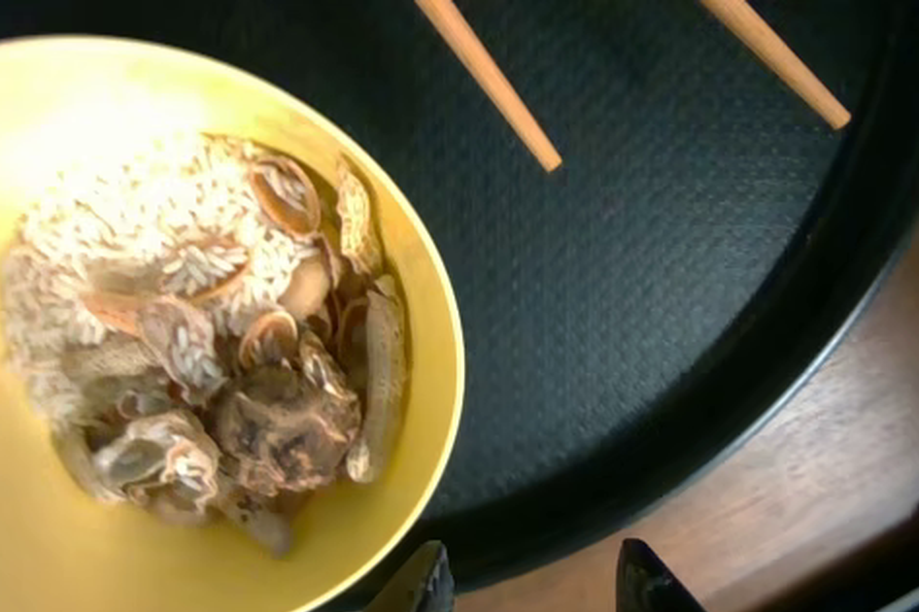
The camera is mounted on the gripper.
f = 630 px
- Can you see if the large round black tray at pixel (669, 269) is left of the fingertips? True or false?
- false
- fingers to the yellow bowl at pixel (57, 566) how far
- 11.8 centimetres
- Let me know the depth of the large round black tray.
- 19.2 centimetres
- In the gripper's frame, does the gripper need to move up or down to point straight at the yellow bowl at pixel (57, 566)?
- down
